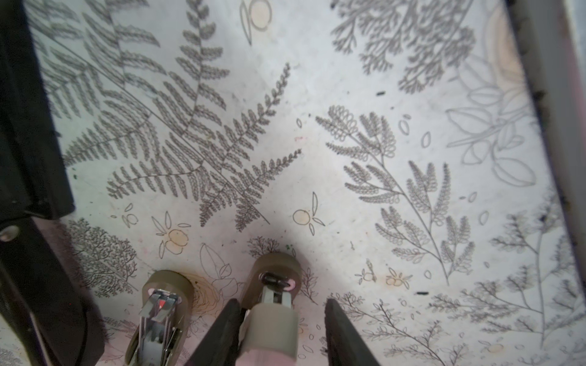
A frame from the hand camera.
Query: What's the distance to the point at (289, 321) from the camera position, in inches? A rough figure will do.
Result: 3 in
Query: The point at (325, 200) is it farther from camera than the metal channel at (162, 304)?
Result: Nope
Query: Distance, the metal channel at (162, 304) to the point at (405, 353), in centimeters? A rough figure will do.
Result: 16 cm
